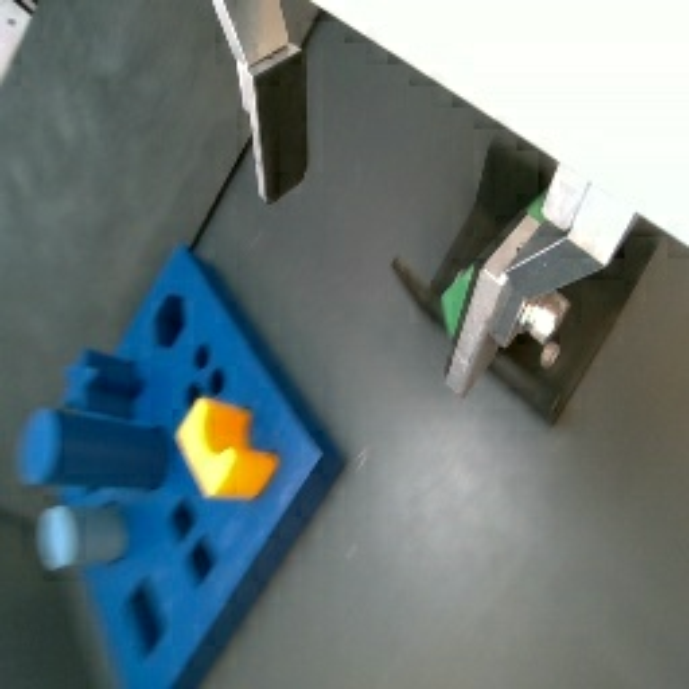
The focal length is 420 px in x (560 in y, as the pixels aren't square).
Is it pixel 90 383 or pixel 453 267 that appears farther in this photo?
pixel 90 383

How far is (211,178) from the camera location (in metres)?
0.461

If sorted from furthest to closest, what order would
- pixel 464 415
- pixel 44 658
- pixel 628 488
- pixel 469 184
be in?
pixel 44 658, pixel 469 184, pixel 464 415, pixel 628 488

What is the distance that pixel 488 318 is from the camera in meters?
0.106

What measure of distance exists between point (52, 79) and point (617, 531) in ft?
1.831

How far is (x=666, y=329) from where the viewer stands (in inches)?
10.74

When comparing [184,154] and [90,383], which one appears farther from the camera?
[184,154]

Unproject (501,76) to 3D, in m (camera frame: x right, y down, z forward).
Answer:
(0.029, -0.036, 0.074)

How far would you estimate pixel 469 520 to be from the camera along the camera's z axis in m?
0.304

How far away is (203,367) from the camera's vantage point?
386 mm

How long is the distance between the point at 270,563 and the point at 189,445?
0.346 feet

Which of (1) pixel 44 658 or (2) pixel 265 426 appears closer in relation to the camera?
(2) pixel 265 426

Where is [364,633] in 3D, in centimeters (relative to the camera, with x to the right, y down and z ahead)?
(2.2, 16.4, 32.1)

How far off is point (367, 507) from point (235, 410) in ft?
0.393

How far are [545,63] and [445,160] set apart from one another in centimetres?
31.5

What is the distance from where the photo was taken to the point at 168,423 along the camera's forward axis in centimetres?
38.1

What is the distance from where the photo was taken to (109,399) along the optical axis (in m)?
0.383

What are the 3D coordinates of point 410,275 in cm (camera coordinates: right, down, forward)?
(5.0, -3.7, 28.7)

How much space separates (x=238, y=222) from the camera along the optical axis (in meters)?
0.456

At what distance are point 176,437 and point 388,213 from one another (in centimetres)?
24.1

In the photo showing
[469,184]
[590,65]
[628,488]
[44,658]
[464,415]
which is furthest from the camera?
[44,658]

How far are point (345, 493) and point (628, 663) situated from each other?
0.200 m

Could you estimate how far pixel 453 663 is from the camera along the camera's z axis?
11.47 inches
